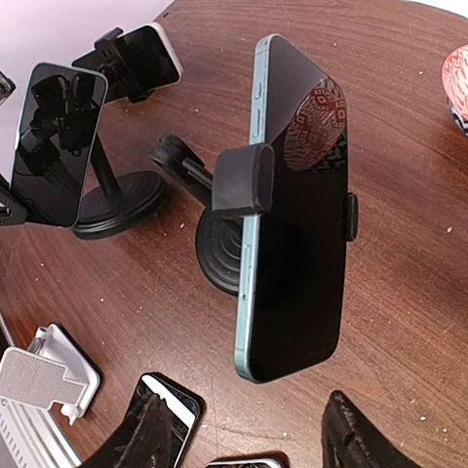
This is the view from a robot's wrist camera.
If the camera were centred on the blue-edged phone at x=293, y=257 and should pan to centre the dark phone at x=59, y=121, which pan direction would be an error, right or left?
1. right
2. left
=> 1.
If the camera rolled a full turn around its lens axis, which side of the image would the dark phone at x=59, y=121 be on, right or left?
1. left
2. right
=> 1.
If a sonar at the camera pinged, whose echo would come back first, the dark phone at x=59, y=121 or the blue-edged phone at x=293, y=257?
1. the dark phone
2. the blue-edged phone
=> 2.
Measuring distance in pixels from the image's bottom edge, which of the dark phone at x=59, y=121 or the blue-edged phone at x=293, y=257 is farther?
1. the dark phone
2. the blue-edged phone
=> 1.
